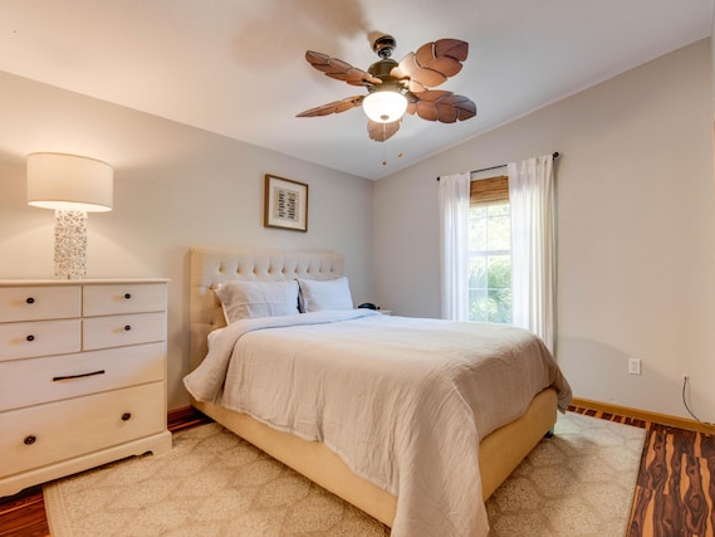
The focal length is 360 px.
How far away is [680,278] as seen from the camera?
2.55 metres

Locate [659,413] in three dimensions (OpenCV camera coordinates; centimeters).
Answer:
(219, 105, 260)

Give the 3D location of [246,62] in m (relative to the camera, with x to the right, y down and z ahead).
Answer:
(-0.69, -1.28, 2.23)

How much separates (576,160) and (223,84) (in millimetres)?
2815

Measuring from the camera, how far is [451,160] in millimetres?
3779

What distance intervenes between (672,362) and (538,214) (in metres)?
1.44

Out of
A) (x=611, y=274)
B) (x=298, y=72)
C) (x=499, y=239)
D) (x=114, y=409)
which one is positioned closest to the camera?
(x=114, y=409)

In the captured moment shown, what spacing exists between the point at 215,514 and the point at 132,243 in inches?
72.3

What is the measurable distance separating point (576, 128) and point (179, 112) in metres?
3.17

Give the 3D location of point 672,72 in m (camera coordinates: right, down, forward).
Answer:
(2.29, -1.42, 2.60)

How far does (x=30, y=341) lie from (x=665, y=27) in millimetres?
4133

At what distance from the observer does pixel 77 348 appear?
1.89 meters

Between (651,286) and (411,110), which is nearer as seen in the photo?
(411,110)

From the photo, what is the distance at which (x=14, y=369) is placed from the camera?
171 cm

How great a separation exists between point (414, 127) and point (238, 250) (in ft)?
6.33

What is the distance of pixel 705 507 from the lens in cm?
166

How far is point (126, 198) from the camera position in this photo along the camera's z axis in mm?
2500

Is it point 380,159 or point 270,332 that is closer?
point 270,332

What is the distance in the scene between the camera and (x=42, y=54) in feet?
6.49

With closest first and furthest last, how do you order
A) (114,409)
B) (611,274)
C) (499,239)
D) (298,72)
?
1. (114,409)
2. (298,72)
3. (611,274)
4. (499,239)

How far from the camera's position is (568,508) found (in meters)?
1.65

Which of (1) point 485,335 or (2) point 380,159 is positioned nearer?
(1) point 485,335

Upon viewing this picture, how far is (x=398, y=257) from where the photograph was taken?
4.24 meters
